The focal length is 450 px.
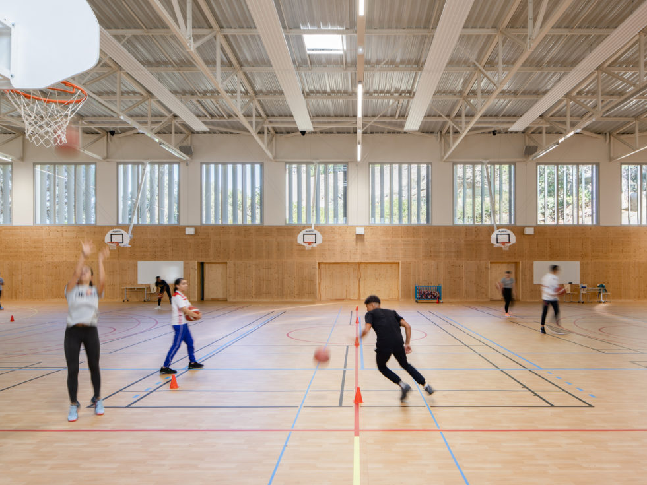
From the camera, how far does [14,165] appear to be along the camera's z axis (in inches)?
1090

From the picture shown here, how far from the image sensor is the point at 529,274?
24911 mm

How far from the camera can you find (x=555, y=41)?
1526 cm

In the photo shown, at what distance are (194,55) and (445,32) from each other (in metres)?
6.91

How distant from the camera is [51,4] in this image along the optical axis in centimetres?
610

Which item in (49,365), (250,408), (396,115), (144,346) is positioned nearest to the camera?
(250,408)

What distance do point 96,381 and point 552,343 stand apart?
1002cm

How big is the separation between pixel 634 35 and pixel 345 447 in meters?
14.2

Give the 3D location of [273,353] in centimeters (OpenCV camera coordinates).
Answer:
(-111, 258, 1045)

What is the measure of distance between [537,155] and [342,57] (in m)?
12.9

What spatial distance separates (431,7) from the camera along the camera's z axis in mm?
13707

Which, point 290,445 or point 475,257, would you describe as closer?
point 290,445

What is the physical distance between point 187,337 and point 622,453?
6.90 meters

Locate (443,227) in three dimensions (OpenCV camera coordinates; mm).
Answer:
(6957, -798, 25449)

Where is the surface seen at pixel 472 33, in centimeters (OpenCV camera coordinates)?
(488, -676, 1461)

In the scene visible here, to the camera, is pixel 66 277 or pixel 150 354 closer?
pixel 150 354

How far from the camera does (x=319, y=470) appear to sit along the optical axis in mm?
4242

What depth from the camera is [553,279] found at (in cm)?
1246

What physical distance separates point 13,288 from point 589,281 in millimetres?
32599

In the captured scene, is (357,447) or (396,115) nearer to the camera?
(357,447)

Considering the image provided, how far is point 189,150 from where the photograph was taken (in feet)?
87.4

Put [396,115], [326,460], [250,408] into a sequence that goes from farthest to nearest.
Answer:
[396,115] → [250,408] → [326,460]

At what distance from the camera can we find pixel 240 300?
26.2m
